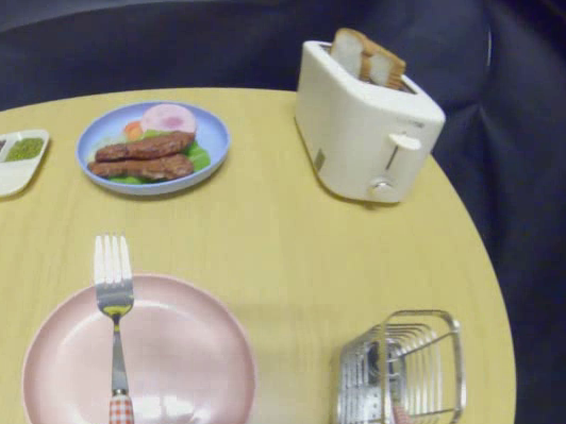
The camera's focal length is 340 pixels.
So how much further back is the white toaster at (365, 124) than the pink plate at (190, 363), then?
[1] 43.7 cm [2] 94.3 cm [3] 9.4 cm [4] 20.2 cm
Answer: 3
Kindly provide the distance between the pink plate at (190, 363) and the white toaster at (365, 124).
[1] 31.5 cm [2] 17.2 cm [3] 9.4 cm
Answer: 1
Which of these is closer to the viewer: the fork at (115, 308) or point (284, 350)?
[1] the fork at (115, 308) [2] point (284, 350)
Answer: 1
